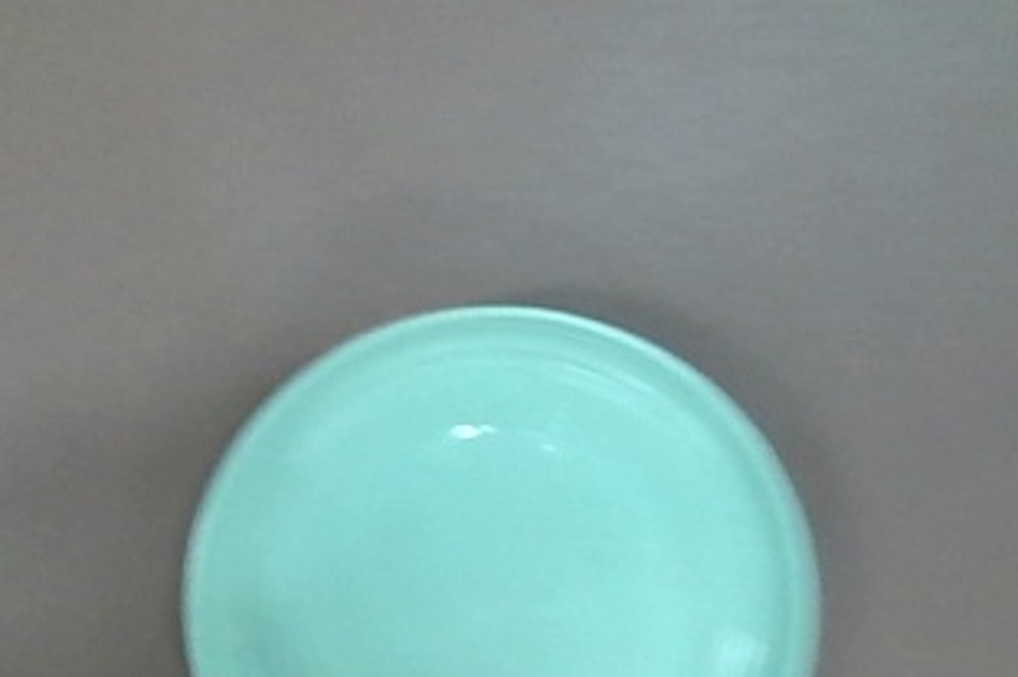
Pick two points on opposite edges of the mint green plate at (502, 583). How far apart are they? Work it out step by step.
Actual size ≈ 20.0 cm
Edges: (184, 608), (816, 608)
Size in the image = 816 - 184 = 632 px
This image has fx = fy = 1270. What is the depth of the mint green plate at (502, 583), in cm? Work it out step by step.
Depth = focal length · actual size / size in the image = 1270 · 20.0 / 632 = 40.2 cm
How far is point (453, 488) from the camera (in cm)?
41.7
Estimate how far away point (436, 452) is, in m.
0.41
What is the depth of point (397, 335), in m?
0.39
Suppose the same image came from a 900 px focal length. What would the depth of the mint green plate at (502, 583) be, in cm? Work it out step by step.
Depth = focal length · actual size / size in the image = 900 · 20.0 / 632 = 28.5 cm
